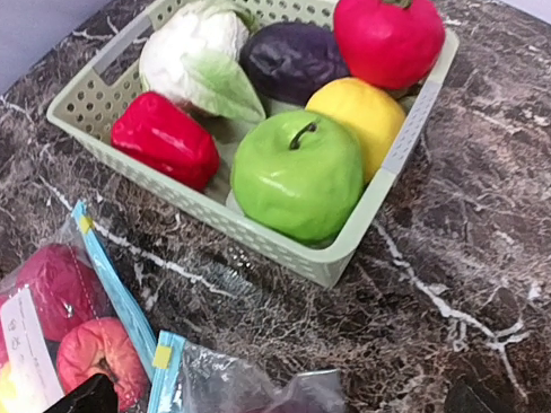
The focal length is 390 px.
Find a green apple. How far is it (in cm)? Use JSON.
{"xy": [297, 172], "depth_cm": 18.9}
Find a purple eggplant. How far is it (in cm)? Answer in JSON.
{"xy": [289, 59], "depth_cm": 28.7}
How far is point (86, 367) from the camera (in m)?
0.203
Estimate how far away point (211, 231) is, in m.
0.306
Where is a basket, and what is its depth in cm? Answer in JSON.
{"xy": [86, 107], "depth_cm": 33.0}
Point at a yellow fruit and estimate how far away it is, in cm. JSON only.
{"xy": [363, 107], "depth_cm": 24.1}
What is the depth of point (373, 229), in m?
0.281
